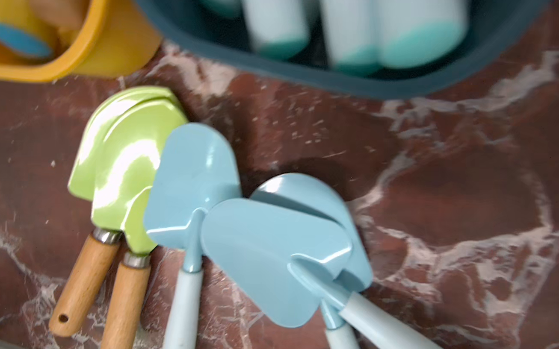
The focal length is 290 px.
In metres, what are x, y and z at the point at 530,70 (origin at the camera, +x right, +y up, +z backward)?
(0.131, 0.050, -0.156)

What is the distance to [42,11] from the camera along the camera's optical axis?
137 mm

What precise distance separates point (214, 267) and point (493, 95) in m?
0.202

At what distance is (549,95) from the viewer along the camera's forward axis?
0.155 metres

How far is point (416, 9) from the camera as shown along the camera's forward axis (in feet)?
0.332

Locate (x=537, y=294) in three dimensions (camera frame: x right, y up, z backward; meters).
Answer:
(0.155, -0.068, -0.166)

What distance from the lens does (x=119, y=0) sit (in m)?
0.143

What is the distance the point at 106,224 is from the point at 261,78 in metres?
0.150

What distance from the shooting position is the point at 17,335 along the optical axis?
10.64 inches

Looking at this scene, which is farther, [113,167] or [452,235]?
[113,167]

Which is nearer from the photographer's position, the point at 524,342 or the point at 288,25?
the point at 288,25

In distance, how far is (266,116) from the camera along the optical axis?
190 millimetres

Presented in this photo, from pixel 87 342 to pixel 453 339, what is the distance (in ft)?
0.993

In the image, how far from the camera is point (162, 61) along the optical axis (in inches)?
7.97

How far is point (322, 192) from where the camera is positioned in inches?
6.73

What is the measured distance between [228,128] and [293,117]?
1.76 inches

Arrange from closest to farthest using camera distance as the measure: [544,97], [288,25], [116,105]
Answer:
1. [288,25]
2. [544,97]
3. [116,105]

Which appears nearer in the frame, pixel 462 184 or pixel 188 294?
pixel 462 184

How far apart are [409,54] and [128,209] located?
200mm

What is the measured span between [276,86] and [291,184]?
58 millimetres

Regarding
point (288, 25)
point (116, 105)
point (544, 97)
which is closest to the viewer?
point (288, 25)

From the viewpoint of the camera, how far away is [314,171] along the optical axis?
18.7 cm

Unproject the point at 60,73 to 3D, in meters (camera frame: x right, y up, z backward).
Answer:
(-0.105, 0.044, -0.143)
